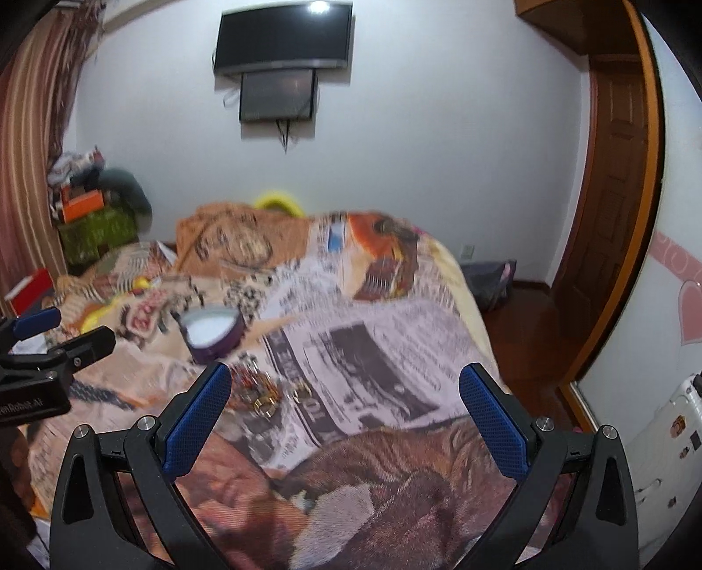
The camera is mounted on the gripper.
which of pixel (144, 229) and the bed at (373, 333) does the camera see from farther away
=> pixel (144, 229)
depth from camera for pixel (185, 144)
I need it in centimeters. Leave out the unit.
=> 122.8
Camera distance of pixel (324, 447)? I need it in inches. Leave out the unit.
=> 7.2
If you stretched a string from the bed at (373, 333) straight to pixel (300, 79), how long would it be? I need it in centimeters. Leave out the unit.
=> 132.9
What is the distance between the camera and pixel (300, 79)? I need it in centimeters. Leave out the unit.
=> 104.4
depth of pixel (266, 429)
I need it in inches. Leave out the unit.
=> 7.9
